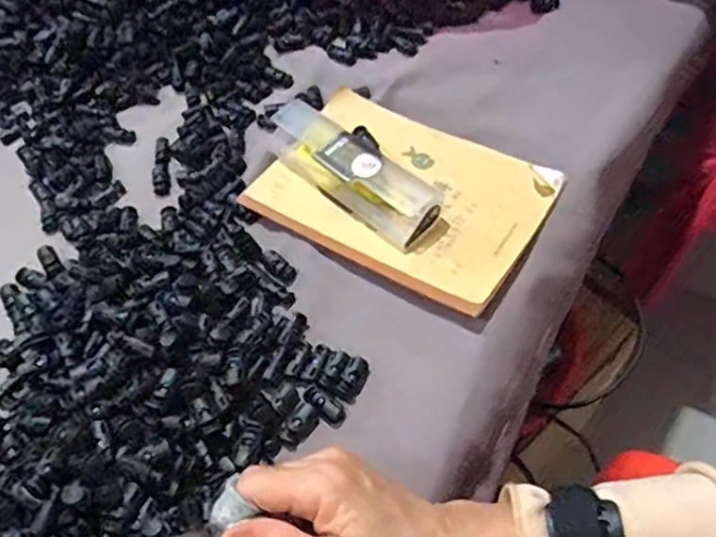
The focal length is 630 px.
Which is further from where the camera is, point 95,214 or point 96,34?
point 96,34

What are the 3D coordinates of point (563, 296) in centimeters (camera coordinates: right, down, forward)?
(15.5, 2.1, 47.8)

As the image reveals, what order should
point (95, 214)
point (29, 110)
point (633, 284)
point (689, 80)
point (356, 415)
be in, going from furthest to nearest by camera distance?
point (633, 284) → point (689, 80) → point (29, 110) → point (95, 214) → point (356, 415)

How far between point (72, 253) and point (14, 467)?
6.84 inches

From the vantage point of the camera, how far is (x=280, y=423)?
1.284 ft

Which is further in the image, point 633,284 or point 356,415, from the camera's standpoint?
point 633,284

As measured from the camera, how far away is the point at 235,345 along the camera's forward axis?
16.24 inches

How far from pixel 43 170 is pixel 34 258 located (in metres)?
0.09

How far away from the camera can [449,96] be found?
1.835 ft

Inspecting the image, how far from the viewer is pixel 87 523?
1.139 ft

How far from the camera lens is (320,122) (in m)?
0.49

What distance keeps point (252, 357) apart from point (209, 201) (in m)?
0.15

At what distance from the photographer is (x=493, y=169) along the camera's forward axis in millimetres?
493

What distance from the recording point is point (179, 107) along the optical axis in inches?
22.73

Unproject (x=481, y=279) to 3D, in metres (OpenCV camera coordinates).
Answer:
(0.085, 0.007, 0.433)

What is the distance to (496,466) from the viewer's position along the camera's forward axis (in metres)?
0.42

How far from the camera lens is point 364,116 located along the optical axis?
20.76 inches

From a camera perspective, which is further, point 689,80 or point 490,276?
point 689,80

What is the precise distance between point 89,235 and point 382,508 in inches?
12.40

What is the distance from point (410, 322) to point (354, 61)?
0.862 feet

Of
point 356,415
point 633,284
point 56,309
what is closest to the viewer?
point 356,415

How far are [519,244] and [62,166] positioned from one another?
1.251 ft

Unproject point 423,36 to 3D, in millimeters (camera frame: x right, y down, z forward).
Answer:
(60, -214, 583)
